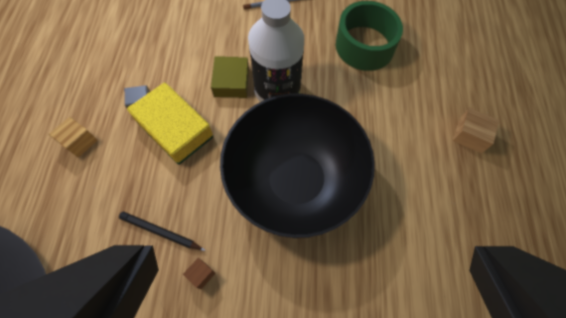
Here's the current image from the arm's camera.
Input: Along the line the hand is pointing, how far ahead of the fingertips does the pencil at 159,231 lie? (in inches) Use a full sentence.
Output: Along the gripper's pointing direction, the pencil at 159,231 lies ahead of the fingertips by 10.0 inches.
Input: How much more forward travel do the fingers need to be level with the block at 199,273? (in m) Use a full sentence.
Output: The approach-axis offset between the TCP and the block at 199,273 is 0.211 metres.
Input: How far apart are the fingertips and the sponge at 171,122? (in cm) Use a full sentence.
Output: The separation between the fingertips and the sponge at 171,122 measures 39.3 centimetres.
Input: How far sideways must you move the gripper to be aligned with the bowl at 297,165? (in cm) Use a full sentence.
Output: To line the gripper up with the bowl at 297,165, it needs to move 2.8 centimetres left.
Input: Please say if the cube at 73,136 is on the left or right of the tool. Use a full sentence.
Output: To reach the cube at 73,136, the hand has to go left.
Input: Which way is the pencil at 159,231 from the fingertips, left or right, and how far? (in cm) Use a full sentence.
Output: The sideways correction needed to align the end effector with the pencil at 159,231 is 17.9 centimetres left.
